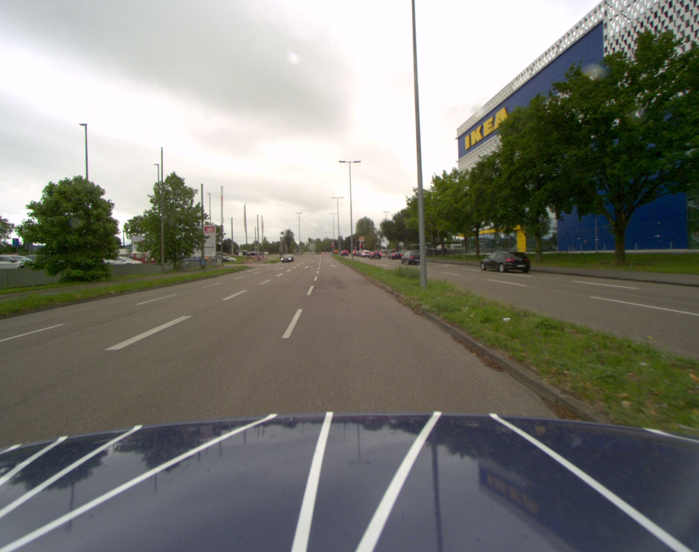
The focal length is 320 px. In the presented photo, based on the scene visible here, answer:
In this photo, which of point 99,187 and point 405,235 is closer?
point 99,187

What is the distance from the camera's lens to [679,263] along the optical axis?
21437 mm

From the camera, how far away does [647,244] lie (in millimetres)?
38029

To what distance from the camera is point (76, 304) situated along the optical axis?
11.5m

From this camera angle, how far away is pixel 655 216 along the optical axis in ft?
121

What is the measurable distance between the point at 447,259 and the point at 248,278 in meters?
31.3

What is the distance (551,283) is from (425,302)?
9.94m

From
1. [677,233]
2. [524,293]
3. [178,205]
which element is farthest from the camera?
[677,233]

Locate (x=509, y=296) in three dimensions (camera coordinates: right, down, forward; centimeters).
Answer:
(506, 63, 1064)

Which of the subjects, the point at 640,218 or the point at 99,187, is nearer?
the point at 99,187

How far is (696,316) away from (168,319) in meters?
12.7

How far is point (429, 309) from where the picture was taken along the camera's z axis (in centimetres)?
762

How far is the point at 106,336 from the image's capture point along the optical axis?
273 inches

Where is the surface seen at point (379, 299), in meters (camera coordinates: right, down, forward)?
(0.94, 0.75, 10.87)

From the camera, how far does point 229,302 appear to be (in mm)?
11337

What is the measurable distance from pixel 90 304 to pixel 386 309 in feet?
38.1

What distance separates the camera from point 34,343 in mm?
6512

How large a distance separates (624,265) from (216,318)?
26873mm

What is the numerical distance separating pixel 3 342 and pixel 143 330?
2.83 m

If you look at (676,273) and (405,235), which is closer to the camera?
(676,273)

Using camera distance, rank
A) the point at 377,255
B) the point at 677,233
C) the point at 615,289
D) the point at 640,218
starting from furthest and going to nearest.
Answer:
the point at 377,255, the point at 640,218, the point at 677,233, the point at 615,289

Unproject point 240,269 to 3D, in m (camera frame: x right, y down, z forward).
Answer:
(-12.01, -0.76, 33.96)

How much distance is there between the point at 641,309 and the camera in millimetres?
8669
